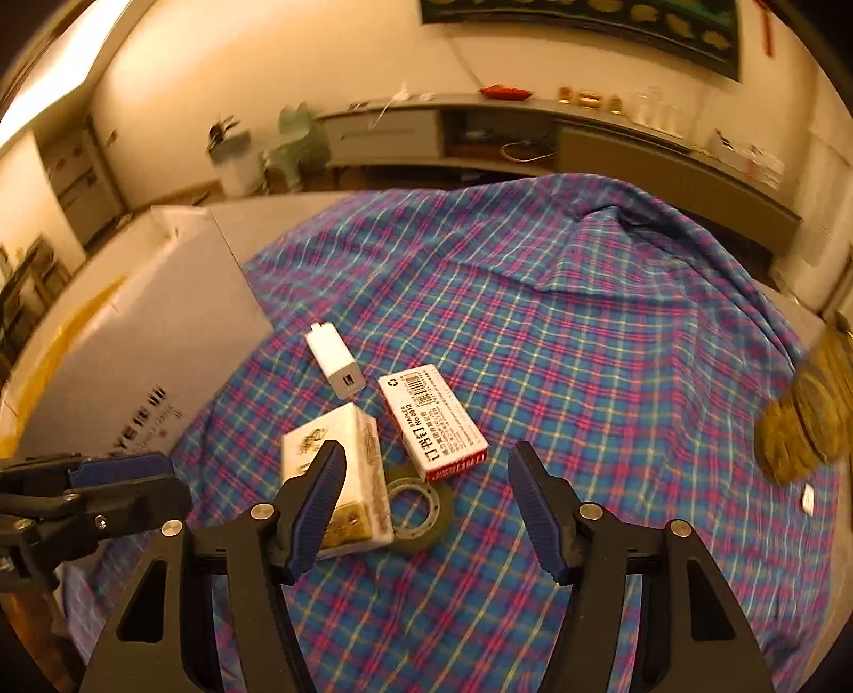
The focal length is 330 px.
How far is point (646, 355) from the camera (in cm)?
18.9
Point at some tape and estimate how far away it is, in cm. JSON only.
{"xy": [410, 540], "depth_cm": 14.7}
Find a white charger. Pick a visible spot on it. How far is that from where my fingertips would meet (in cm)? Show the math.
Where the fingertips would meet: pixel (428, 451), depth ≈ 12.9 cm
White charger: pixel (339, 367), depth ≈ 19.3 cm
Forward = object depth − fingertip depth = 19.3 − 12.9 = 6.4 cm
Right of the fingertips ≈ -5.3 cm
Down from the fingertips ≈ -3.3 cm
Total distance = √(forward² + right² + down²) = √(6.4² + (-5.3)² + (-3.3)²) = 8.9 cm
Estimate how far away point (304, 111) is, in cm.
140.4
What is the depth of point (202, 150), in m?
1.90
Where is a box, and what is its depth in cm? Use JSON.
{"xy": [360, 525], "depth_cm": 12.7}
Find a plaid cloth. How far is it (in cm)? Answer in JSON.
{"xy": [590, 325], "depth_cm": 22.3}
